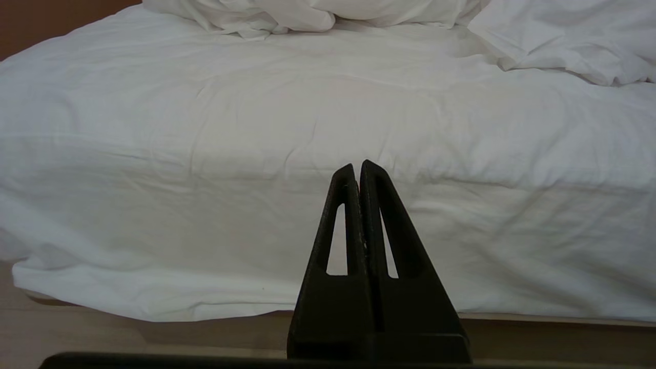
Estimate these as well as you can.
* **point x=393, y=94 distance from viewpoint:** 44 cm
* **range to point x=243, y=123:** 39 cm
* **point x=271, y=283 range from camera:** 48 cm
* **lens-to-point x=64, y=179 distance:** 41 cm
* **depth at point x=286, y=102:** 41 cm
